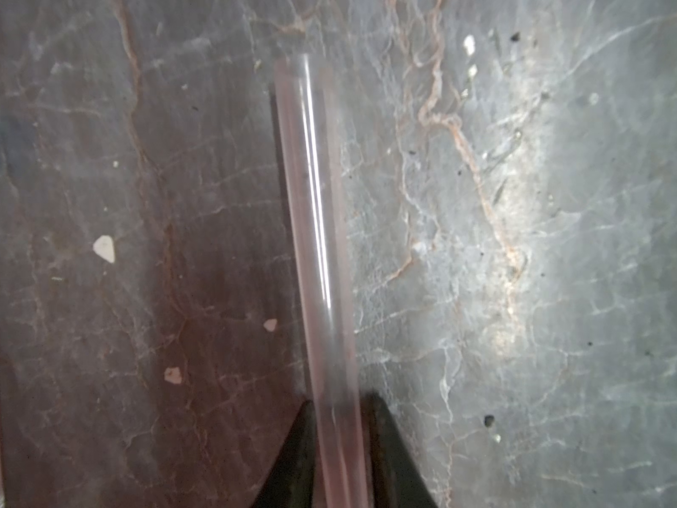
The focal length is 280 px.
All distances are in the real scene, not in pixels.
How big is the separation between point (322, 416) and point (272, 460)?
2.9 centimetres

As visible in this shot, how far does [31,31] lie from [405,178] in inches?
4.91

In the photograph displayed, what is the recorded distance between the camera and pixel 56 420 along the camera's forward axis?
0.120m

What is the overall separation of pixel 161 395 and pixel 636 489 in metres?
0.163

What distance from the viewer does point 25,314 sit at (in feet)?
0.368

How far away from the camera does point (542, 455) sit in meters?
0.091

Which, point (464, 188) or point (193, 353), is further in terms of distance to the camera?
point (193, 353)

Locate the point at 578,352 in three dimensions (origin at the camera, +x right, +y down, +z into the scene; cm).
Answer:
(7.1, 2.7, 8.3)

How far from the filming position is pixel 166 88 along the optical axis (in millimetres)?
88

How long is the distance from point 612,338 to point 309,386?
0.093 metres

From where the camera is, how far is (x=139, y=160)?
0.307 feet

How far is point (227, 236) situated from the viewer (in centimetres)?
9.4

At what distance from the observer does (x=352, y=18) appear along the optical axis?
0.077 metres

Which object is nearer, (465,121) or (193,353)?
(465,121)

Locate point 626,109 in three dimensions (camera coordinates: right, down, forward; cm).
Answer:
(7.4, -3.5, 7.1)

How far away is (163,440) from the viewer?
0.113 metres

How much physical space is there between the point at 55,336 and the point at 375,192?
13.1 centimetres

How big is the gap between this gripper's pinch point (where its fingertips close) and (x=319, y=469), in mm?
26

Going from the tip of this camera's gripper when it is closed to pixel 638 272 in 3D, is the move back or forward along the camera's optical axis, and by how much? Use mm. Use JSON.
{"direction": "back", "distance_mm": 19}

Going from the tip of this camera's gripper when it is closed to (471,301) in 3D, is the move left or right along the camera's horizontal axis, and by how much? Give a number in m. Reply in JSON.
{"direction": "right", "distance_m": 0.038}

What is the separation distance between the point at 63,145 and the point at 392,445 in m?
0.135

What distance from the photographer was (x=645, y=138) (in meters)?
0.071

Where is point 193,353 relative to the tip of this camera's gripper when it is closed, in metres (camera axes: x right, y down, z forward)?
(-0.054, -0.016, 0.008)

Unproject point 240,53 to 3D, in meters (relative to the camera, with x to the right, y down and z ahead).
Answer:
(-0.028, -0.054, 0.083)
